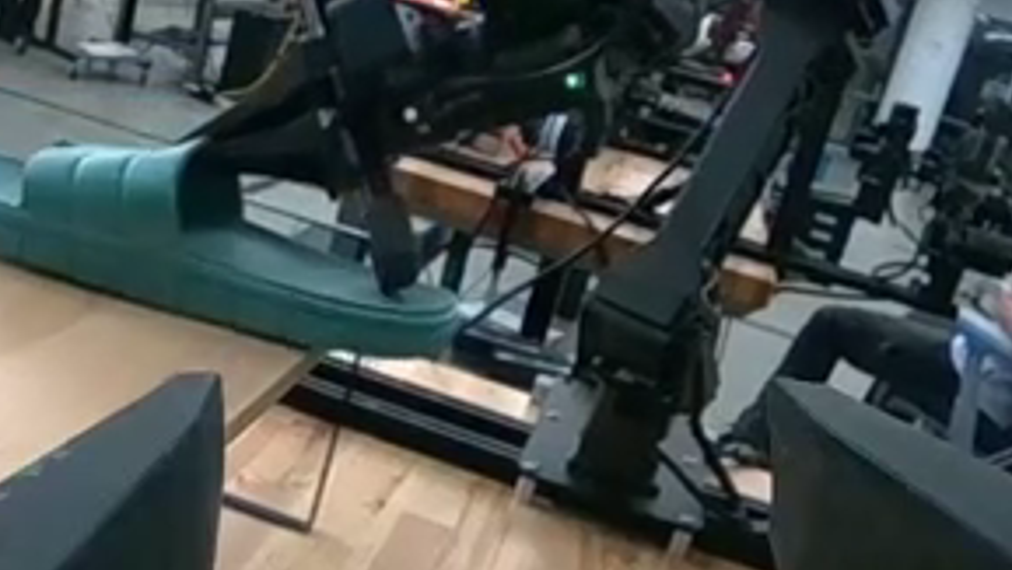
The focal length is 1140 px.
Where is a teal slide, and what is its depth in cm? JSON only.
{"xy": [117, 222], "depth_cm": 55.3}
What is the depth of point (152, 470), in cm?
8.3
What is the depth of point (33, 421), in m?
0.42
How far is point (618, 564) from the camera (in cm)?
73.4
